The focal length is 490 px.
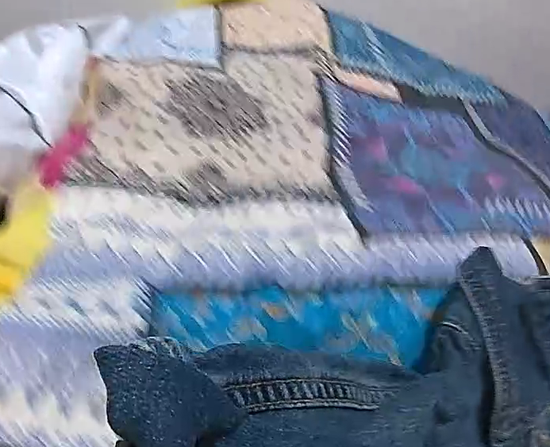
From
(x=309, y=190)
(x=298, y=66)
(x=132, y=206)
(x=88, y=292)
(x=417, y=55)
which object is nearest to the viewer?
(x=88, y=292)

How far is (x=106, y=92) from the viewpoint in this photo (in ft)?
1.53

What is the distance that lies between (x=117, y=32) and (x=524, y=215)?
0.51m

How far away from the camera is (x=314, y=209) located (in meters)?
0.39

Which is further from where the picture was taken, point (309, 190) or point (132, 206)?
point (309, 190)

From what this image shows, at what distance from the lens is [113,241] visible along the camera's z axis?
0.32 meters

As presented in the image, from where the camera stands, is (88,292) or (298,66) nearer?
(88,292)

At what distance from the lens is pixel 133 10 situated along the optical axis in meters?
1.26

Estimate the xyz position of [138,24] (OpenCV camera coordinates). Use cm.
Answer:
(-16.6, -27.5, 60.2)

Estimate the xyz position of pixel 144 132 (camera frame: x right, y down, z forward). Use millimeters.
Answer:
(-115, -87, 433)

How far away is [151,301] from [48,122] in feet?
0.97

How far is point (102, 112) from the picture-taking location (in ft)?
1.49

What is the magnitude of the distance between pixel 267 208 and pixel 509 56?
1.40 meters

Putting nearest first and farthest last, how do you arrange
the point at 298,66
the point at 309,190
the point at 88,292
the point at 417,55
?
the point at 88,292 < the point at 309,190 < the point at 298,66 < the point at 417,55

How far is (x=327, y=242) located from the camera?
0.34m

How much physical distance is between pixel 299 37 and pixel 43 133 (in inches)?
12.78

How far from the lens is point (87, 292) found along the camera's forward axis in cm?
26.6

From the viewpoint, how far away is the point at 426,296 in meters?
0.30

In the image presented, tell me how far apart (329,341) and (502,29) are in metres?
1.46

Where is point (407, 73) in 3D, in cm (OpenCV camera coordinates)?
(18.2, -20.4, 61.6)

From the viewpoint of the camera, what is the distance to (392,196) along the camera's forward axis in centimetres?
41.2

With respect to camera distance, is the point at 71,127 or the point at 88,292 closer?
the point at 88,292

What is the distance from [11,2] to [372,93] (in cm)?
115.5
